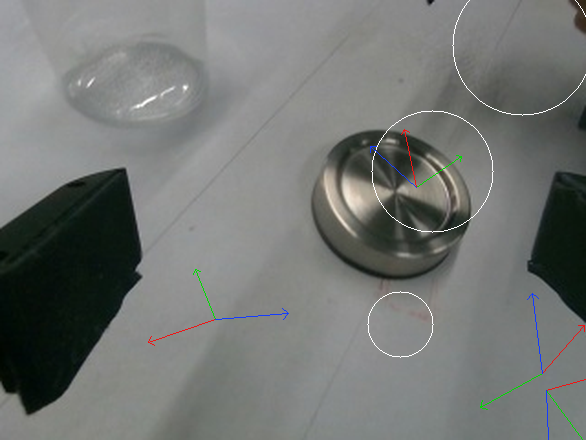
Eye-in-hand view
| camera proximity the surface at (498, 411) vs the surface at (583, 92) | The surface at (498, 411). |
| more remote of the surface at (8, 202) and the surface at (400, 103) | The surface at (400, 103). |
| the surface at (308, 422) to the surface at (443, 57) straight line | 24.8 centimeters. |
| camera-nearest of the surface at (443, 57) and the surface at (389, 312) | The surface at (389, 312). |
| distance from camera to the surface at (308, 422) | 14.2 centimeters. |
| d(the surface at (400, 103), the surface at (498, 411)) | 17.2 centimeters. |
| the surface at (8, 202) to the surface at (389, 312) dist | 16.8 centimeters. |
